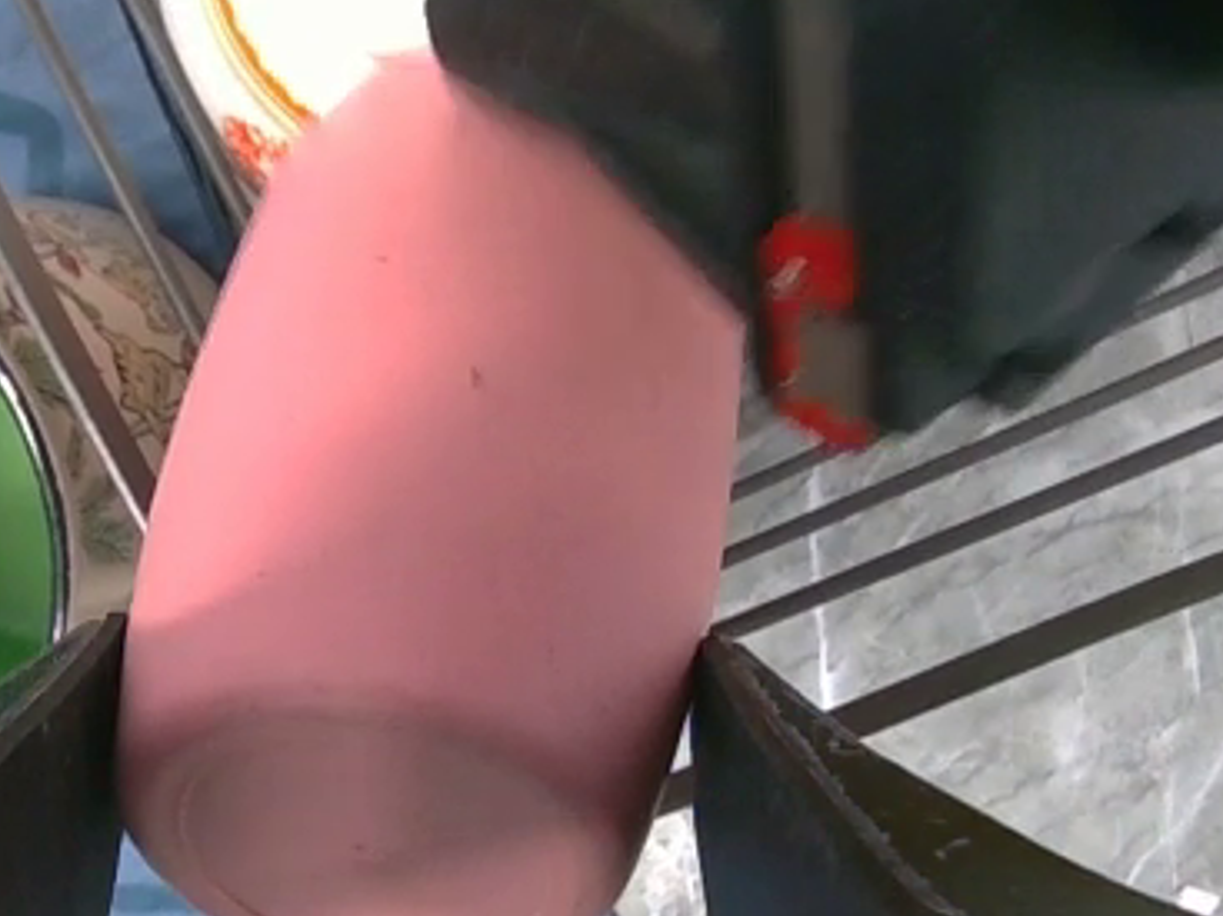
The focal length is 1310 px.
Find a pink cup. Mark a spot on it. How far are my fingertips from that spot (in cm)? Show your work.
Where the fingertips would meet: pixel (423, 659), depth ≈ 14.9 cm
Pink cup: pixel (424, 594), depth ≈ 11.7 cm
Ahead = object depth - fingertip depth = 11.7 - 14.9 = -3.2 cm
Right of the fingertips ≈ 0.1 cm
Down from the fingertips ≈ -1.0 cm
Total distance = sqrt(ahead^2 + right^2 + down^2) = sqrt((-3.2)^2 + 0.1^2 + (-1.0)^2) = 3.4 cm
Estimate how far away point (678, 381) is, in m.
0.141
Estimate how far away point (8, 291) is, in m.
0.184
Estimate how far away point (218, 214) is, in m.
0.278
